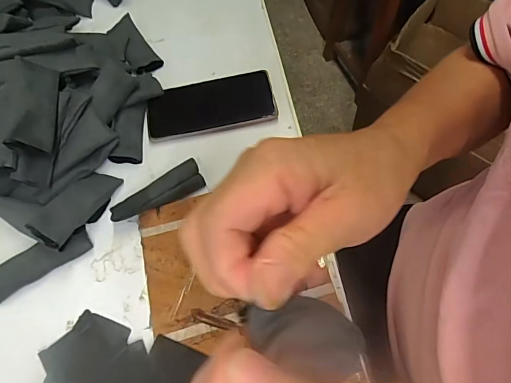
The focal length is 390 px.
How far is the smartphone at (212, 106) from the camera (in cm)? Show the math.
Opposite edges: (146, 119), (272, 93)
True span across the line of sight ~ 16.4 cm
Span in pixels = sqrt((272 - 146)**2 + (119 - 93)**2) = 129 px
Distance from the camera = focal length * true span / span in pixels = 390 * 16.4 / 129 = 49.6 cm
